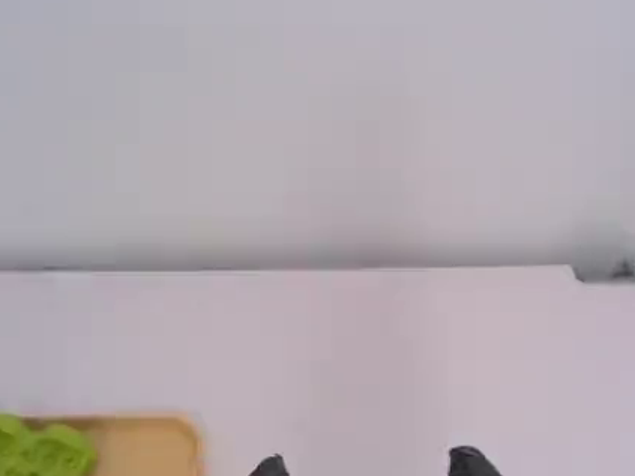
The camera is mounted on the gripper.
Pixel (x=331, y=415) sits 17.2 inches from the camera.
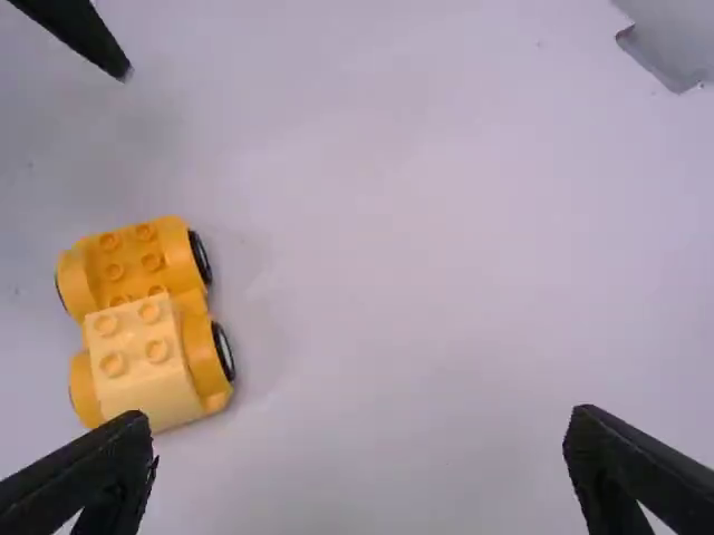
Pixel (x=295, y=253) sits 9.0 inches from the camera.
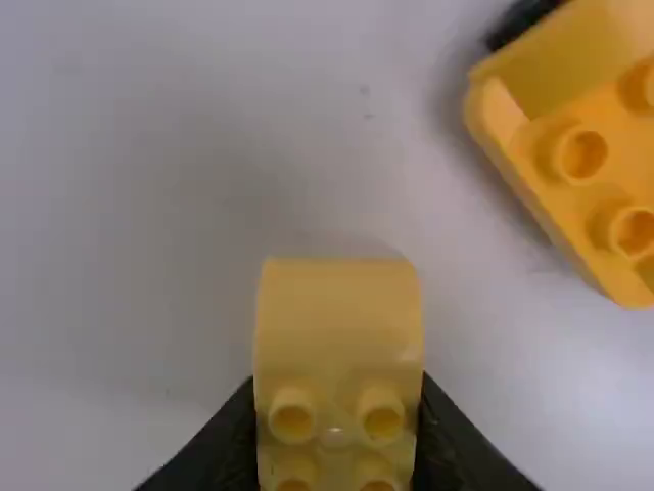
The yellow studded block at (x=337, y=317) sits 2.8 inches from the camera.
